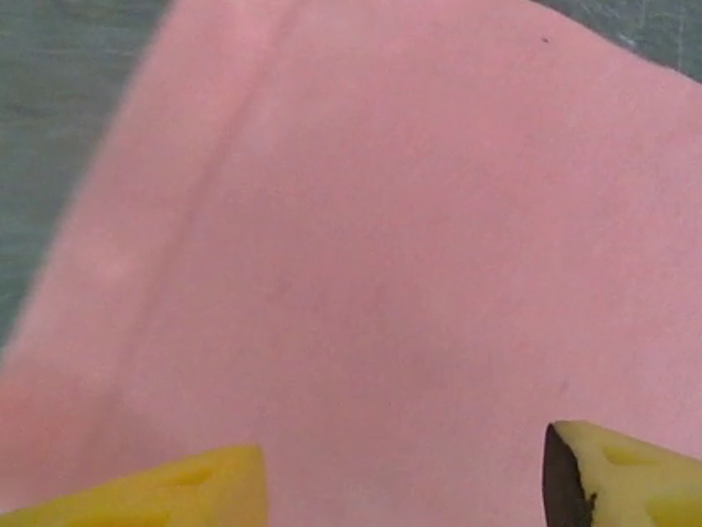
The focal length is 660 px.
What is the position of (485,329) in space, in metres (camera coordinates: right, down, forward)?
(0.028, 0.014, 0.139)

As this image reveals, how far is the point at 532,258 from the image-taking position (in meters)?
0.14

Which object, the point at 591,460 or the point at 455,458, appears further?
the point at 455,458

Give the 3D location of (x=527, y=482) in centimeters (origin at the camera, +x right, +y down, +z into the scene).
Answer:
(3.7, 4.6, 14.0)

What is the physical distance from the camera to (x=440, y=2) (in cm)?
13.7

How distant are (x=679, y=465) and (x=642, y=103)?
0.09 meters

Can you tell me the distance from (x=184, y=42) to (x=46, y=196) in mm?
43

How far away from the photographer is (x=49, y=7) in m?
0.14

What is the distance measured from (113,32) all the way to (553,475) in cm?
12.0

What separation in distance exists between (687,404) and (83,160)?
0.452 feet

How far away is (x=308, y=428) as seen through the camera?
14.1cm

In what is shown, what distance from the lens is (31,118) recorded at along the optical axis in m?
0.14

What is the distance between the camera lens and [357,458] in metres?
0.14

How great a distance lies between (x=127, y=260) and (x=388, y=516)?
76 mm

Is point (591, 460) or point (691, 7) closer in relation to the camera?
point (591, 460)

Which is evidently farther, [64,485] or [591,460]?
[64,485]

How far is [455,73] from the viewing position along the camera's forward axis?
0.14 meters

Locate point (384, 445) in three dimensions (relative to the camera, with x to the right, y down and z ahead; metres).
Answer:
(0.007, 0.038, 0.141)

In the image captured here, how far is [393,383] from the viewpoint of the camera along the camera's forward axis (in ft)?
0.46

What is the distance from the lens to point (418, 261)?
139 millimetres

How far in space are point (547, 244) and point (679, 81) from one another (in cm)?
4.6
